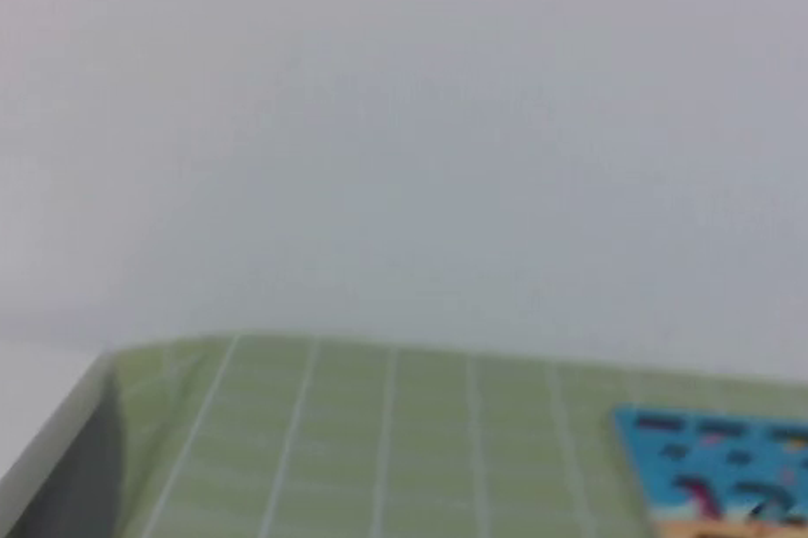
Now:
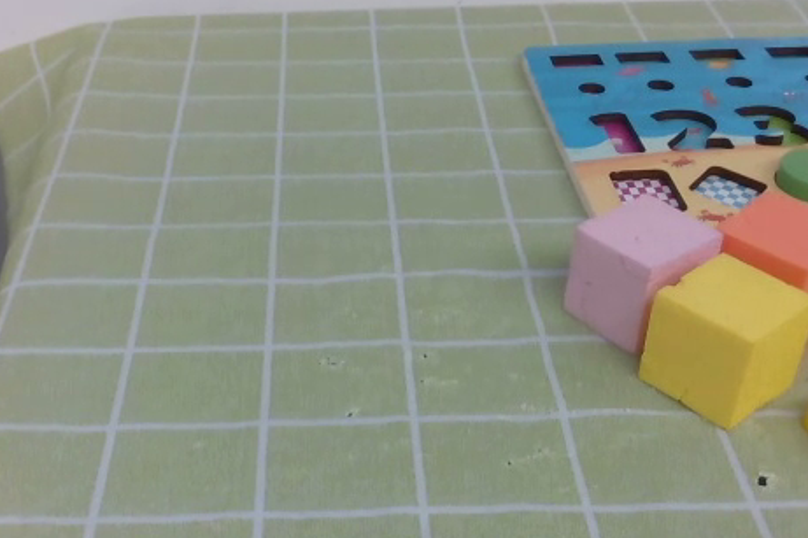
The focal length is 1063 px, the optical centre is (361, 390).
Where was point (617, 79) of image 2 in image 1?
[700, 446]
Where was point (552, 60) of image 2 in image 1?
[639, 419]
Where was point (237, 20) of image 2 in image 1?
[352, 347]
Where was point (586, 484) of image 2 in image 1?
out of view
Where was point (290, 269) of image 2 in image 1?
out of view
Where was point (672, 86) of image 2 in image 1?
[751, 459]
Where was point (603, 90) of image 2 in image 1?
[686, 454]
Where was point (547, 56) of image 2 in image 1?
[634, 415]
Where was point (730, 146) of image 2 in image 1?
[806, 525]
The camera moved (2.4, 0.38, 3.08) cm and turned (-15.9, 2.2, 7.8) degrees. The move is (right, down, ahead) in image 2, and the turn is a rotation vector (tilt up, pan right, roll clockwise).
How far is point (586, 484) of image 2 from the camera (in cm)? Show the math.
In image 1: out of view, so can't triangulate
Depth by eye ≈ 32.8 cm
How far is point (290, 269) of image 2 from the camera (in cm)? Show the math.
In image 1: out of view, so can't triangulate
Depth by eye ≈ 42.3 cm
